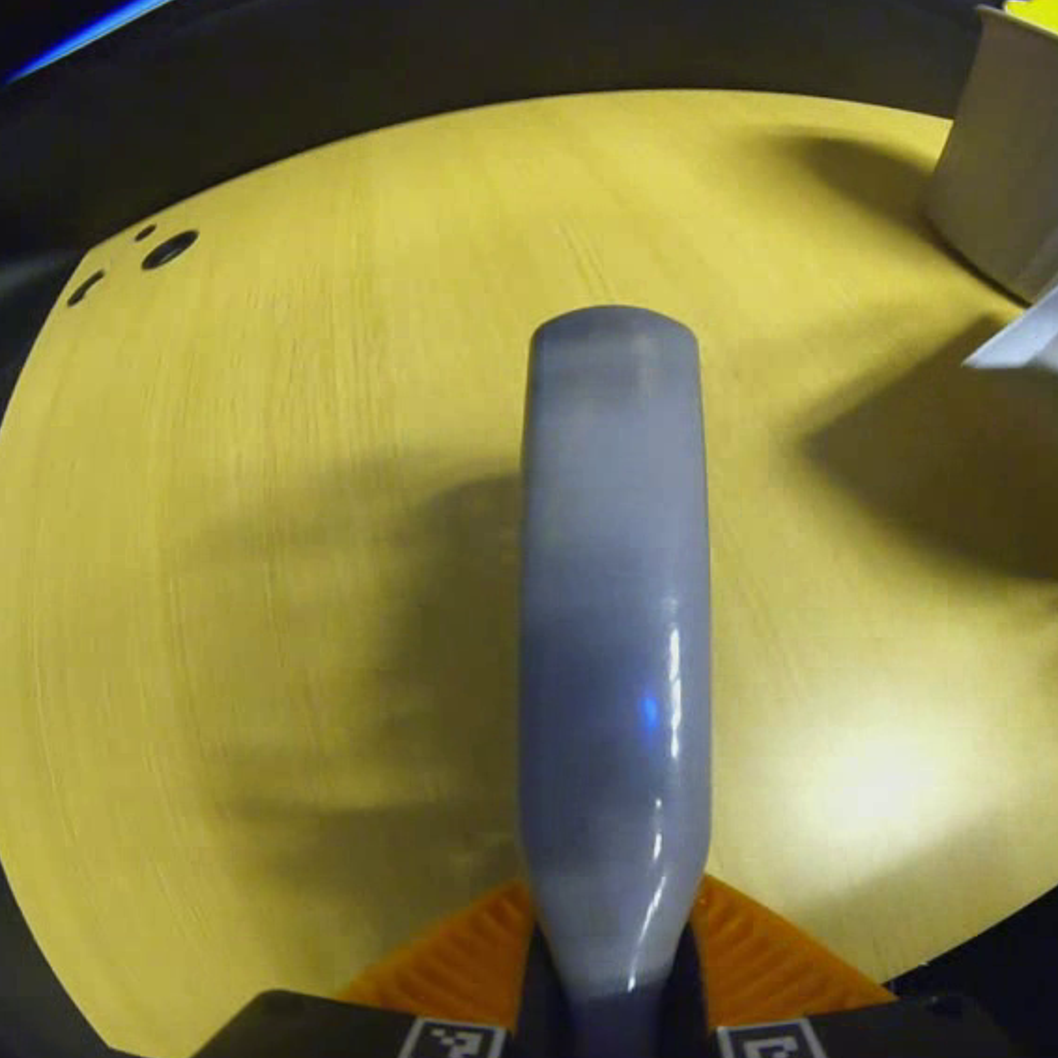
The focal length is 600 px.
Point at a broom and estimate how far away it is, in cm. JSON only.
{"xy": [614, 630], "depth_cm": 10.7}
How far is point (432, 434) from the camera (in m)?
0.222
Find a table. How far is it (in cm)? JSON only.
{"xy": [264, 574], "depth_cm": 20.9}
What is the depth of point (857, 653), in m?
0.204
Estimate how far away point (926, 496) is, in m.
0.219
